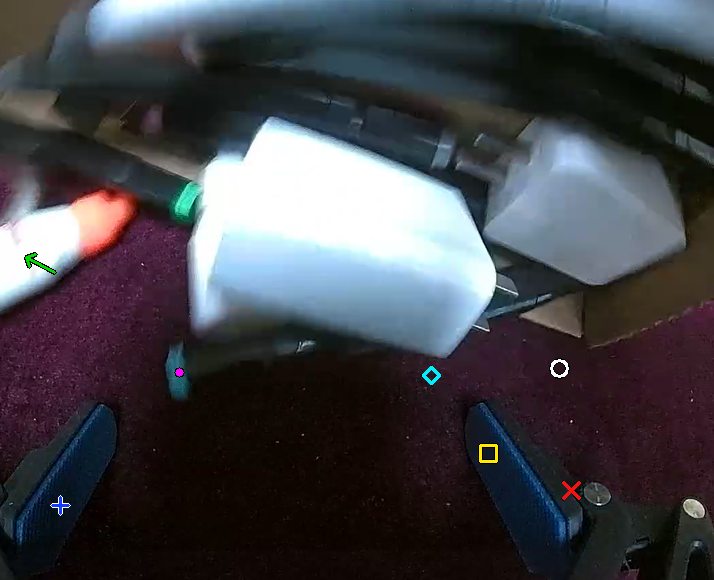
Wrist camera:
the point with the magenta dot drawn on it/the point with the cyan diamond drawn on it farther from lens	the point with the cyan diamond drawn on it
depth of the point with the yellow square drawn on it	101 millimeters
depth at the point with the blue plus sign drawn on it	64 millimeters
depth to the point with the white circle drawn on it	131 millimeters
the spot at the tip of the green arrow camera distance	97 millimeters
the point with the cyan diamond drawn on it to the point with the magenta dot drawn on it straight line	73 millimeters
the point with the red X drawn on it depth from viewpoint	75 millimeters
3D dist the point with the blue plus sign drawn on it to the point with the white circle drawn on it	150 millimeters
